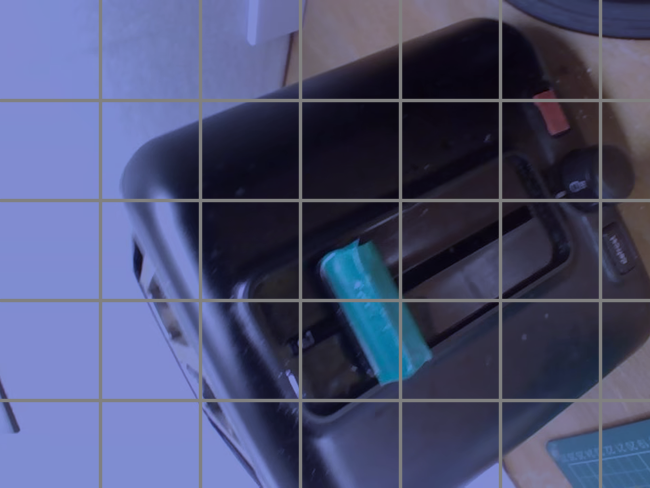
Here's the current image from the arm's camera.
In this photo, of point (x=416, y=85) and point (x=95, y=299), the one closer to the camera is point (x=416, y=85).
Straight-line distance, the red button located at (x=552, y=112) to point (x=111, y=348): 17.6 in.
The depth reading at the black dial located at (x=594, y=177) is 8.0 in.
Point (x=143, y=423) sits 18.7 in from the camera.
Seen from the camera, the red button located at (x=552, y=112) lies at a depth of 8.7 in.
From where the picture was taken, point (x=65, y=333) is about 19.8 in away.
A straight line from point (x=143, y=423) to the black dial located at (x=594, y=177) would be 17.1 in long.
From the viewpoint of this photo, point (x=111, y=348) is 19.7 in away.
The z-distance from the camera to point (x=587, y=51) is 9.0 in.
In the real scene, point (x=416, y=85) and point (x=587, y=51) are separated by 3.4 in, point to point.
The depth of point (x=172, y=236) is 7.0 in.
